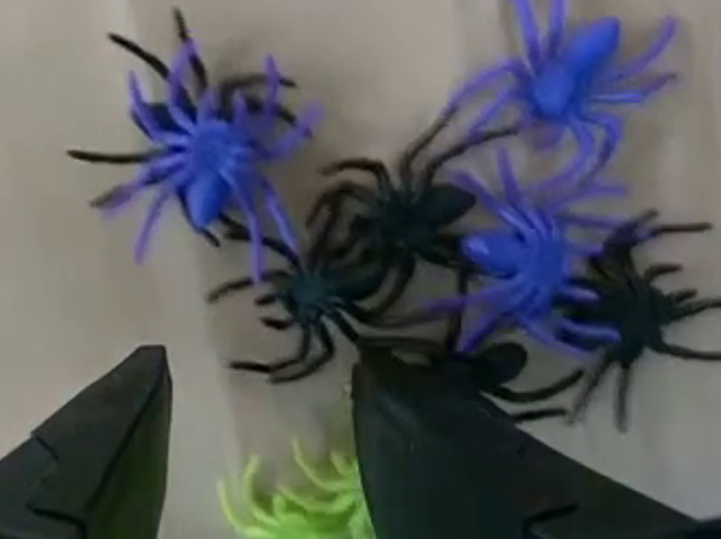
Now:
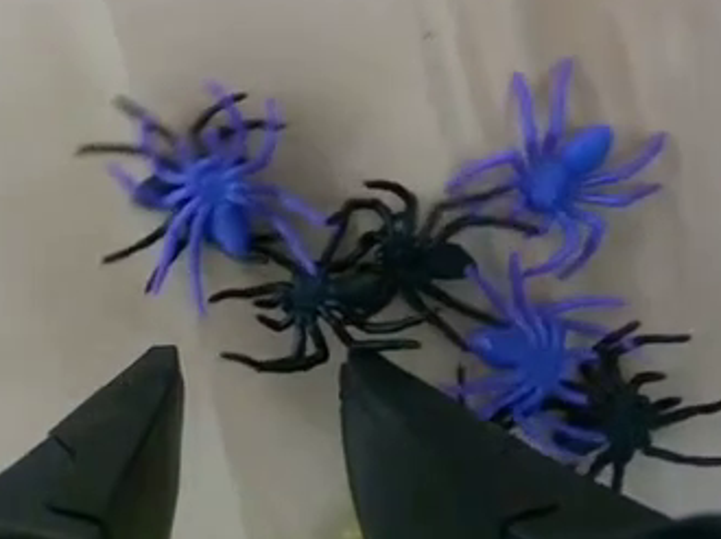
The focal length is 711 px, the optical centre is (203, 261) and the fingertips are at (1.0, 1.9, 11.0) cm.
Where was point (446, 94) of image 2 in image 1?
out of view
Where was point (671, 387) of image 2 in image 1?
[687, 278]
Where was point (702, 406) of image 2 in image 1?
[718, 299]
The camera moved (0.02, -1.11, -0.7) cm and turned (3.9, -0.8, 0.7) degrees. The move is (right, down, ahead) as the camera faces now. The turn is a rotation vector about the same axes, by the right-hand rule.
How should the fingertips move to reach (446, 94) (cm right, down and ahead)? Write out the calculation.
Match in image 1: out of view, so can't triangulate
Estimated depth ≈ 11.1 cm
Right of the camera = (x − centre x) × depth ÷ focal length = (446 − 203) × 11.1 ÷ 711 = 3.8 cm
Down from the camera = (y − centre y) × depth ÷ focal length = (94 − 261) × 11.1 ÷ 711 = -2.6 cm
From the fingertips = (right, down, depth) − fingertips = (3.8, -2.6, 11.1) − (1.0, 1.9, 11.0) = (2.8, -4.5, 0.1) cm
Would the fingertips close on that exact spot? no
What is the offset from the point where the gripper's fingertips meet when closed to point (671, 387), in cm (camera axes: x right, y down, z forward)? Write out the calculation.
Match in image 1: (687, 278)
Lens distortion: small
Without the rotation = (687, 278) rotated by (-3.9, 0.8, -0.7) degrees = (704, 321)
Parallax in y = 321 − 387 = -66 px
Pixels from centre = 321 − 261 = 60 px
Depth = (focal length × move down − pixels from centre × move ahead) ÷ parallax = (711 × (-1.11) − 60 × (-0.7)) ÷ (-66) = (-789.21 − (-42)) ÷ (-66) = -747.21 ÷ (-66) = 11.3 cm
Right of the camera ≈ 7.6 cm
Down from the camera ≈ 2.0 cm
From the fingertips = (right, down, depth) − fingertips = (7.6, 2.0, 11.3) − (1.0, 1.9, 11.0) = (6.6, 0.1, 0.3) cm
Would the fingertips close on that exact spot? no
